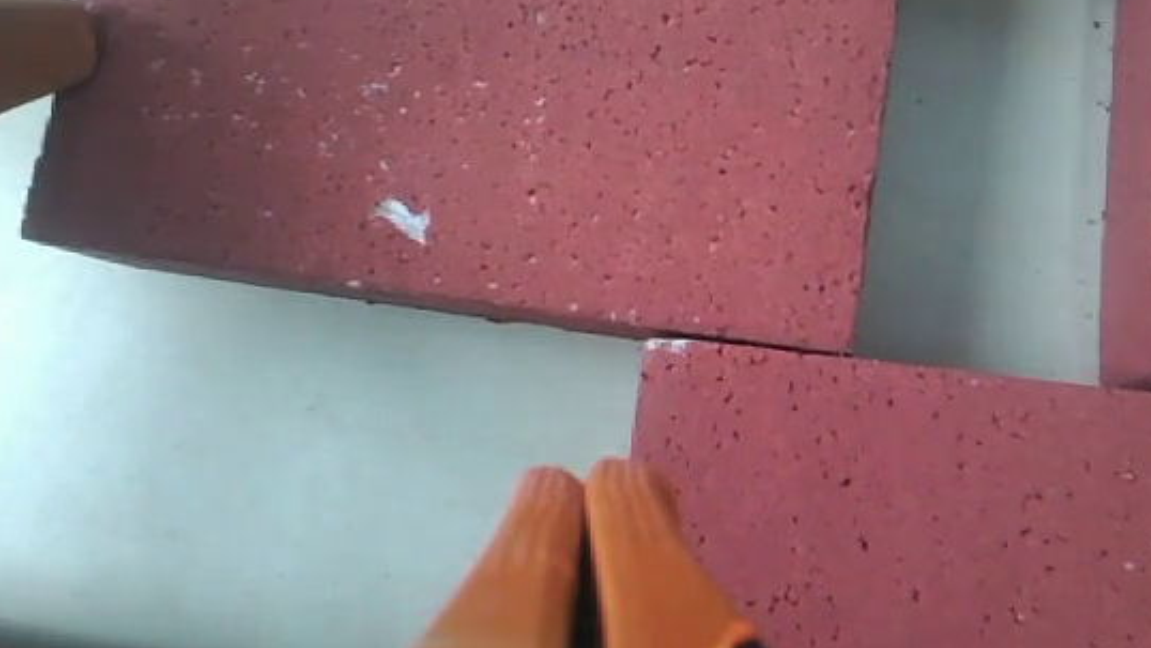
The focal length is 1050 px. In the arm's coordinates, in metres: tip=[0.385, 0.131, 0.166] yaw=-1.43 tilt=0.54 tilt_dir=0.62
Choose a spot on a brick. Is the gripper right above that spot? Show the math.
Brick: at (565, 71)
Where the gripper would land: (733, 467)
Error right in the picture ~ -0.045 m
Error up in the picture ~ 0.101 m
Picture right, in the arm's axes = (cos(yaw), sin(yaw)) = (cos(-1.43), sin(-1.43)) = (0.140, -0.990)
Picture up, in the arm's axes = (-sin(yaw), cos(yaw)) = (0.990, 0.140)
Move = error right * picture right + error up * picture up = -0.045 * (0.140, -0.990) + 0.101 * (0.990, 0.140) = (0.094, 0.059) m
New position = tip + move = (0.385, 0.131) + (0.094, 0.059) = (0.479, 0.190) m
Length of the move = sqrt(0.094**2 + 0.059**2) = 0.111 m
Lined up (within 0.02 m)? 0.111 >= 0.02, so no
